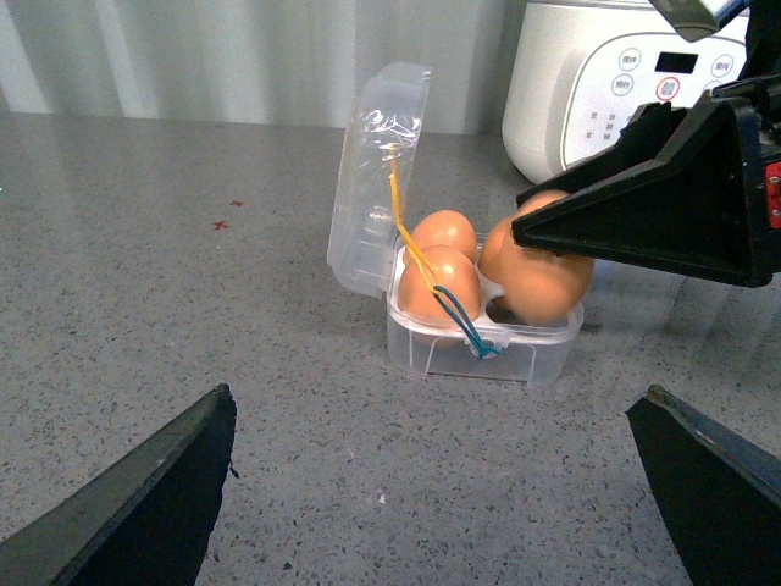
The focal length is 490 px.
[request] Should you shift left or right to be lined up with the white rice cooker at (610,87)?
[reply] right
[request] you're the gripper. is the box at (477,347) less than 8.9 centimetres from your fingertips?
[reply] no
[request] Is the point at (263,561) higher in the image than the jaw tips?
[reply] no
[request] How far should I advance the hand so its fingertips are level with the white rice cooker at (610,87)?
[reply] 35.0 centimetres
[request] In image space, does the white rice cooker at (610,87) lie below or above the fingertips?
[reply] above
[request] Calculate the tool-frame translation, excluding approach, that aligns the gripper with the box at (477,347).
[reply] 3.2 centimetres right / 6.2 centimetres down
